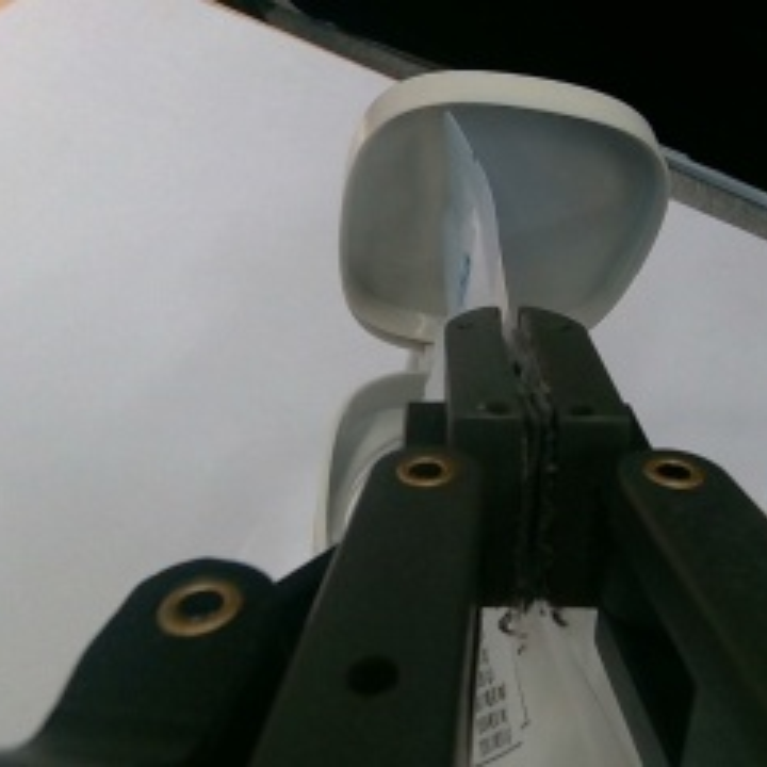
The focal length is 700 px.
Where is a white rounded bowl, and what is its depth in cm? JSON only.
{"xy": [586, 193], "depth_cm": 16.2}
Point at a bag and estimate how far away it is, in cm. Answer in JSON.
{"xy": [474, 225], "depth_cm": 14.8}
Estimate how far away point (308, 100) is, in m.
0.409
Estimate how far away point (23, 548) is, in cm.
24.4
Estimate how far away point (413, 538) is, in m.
0.068
